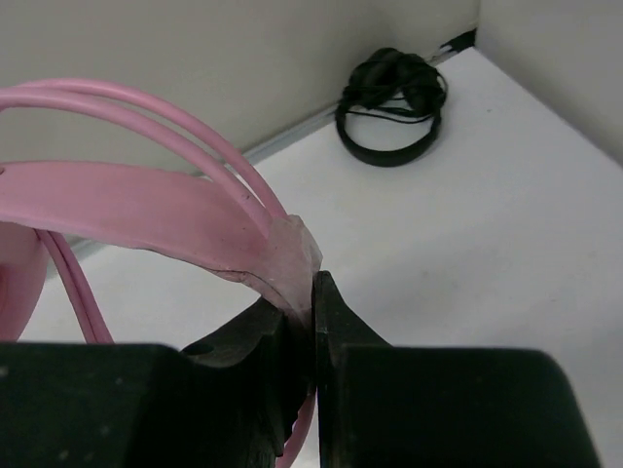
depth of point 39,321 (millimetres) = 572
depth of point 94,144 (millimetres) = 518
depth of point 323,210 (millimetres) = 557
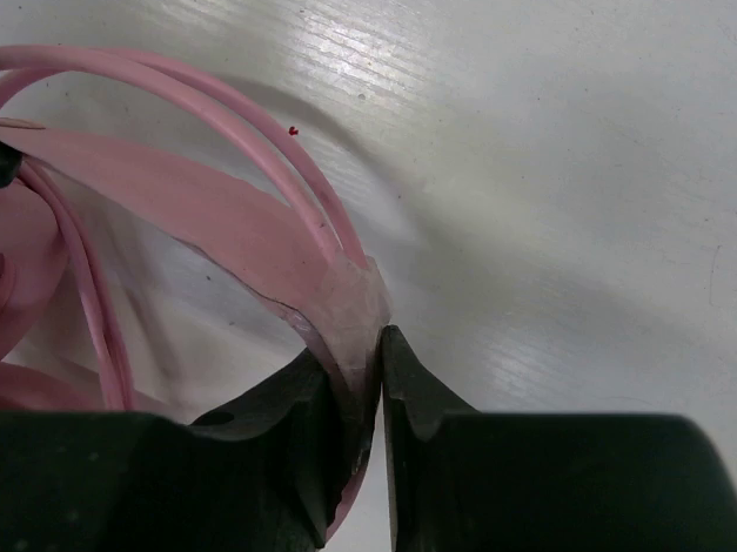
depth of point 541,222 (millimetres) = 162
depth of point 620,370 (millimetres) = 175
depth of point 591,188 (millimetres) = 155
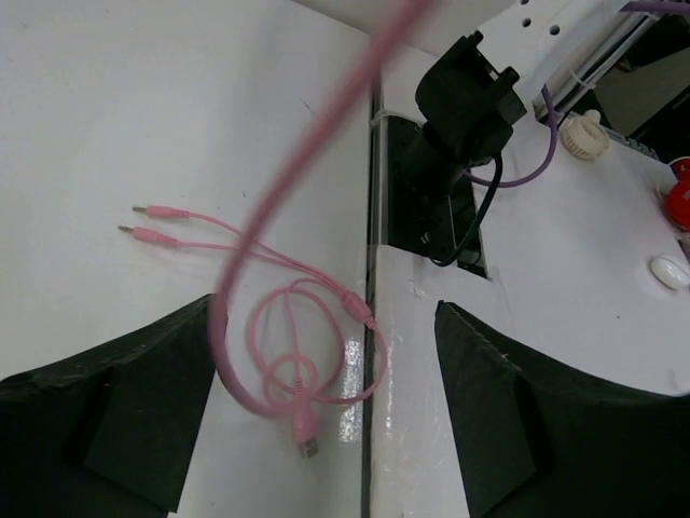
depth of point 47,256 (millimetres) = 283
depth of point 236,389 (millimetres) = 284
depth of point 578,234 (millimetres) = 548
